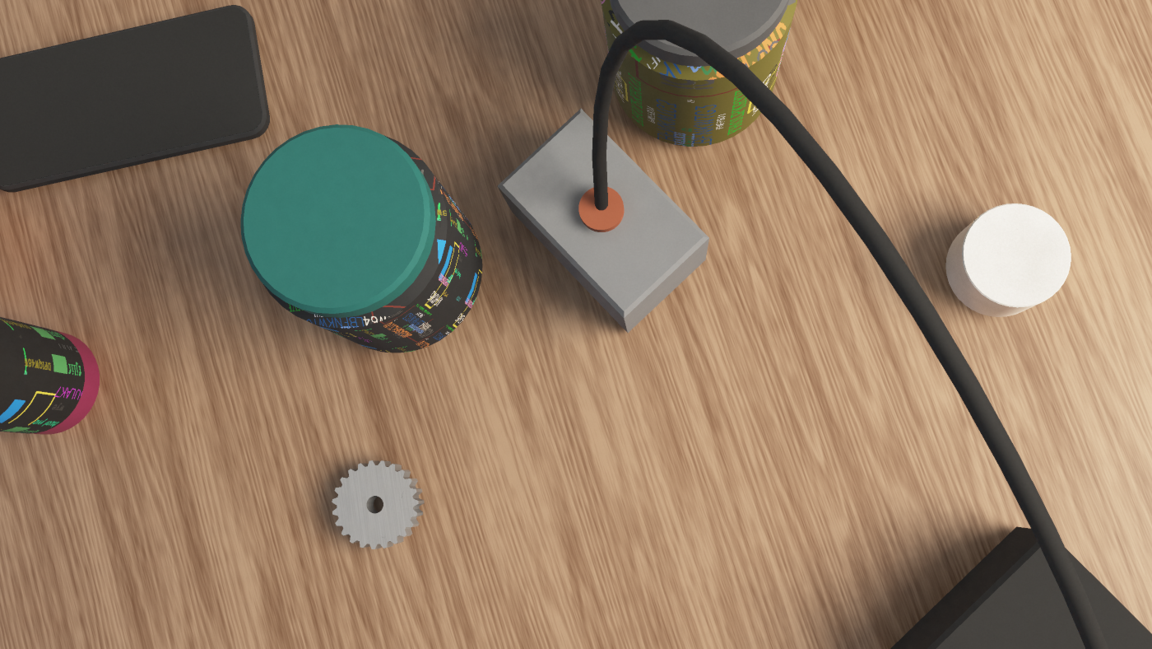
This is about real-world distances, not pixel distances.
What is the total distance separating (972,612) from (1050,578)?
0.118 ft

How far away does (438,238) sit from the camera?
0.46m

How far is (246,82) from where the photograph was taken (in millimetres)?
575

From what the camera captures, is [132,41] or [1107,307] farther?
[132,41]

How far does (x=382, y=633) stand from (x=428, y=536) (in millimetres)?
51

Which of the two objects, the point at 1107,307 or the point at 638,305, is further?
the point at 1107,307

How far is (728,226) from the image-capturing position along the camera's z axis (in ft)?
1.81

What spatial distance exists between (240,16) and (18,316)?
194mm

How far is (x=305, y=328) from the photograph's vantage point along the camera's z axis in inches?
22.15

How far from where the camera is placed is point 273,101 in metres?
0.58

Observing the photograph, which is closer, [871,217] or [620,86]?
[871,217]

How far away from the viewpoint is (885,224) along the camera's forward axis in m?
0.55

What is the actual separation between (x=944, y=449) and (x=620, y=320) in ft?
0.55

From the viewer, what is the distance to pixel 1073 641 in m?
0.47

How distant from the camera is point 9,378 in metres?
0.49

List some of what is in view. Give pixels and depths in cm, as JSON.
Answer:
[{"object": "jar", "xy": [360, 239], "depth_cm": 44.6}]

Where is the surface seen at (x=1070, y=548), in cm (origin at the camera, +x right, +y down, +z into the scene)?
(23.1, 10.4, 51.8)

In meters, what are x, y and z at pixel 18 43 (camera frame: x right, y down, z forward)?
(-0.301, -0.152, 0.598)
